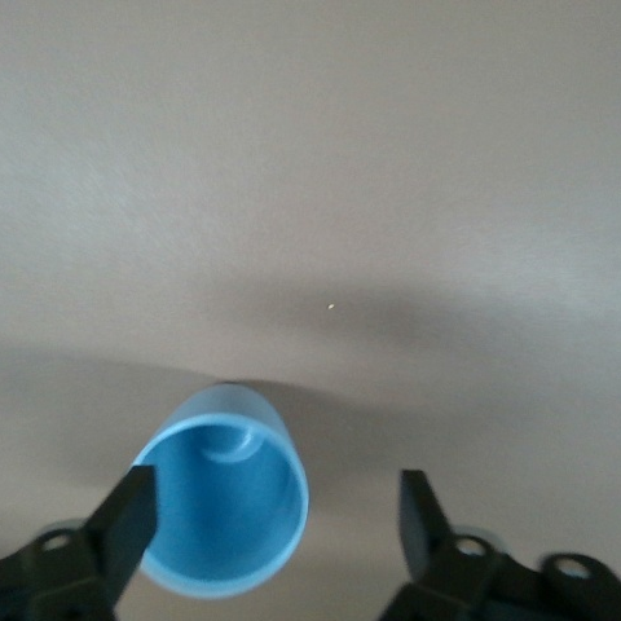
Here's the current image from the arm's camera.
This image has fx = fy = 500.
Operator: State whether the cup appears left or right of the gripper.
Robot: Looks like left.
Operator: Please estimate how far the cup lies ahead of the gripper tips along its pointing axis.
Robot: About 125 millimetres along the axis.
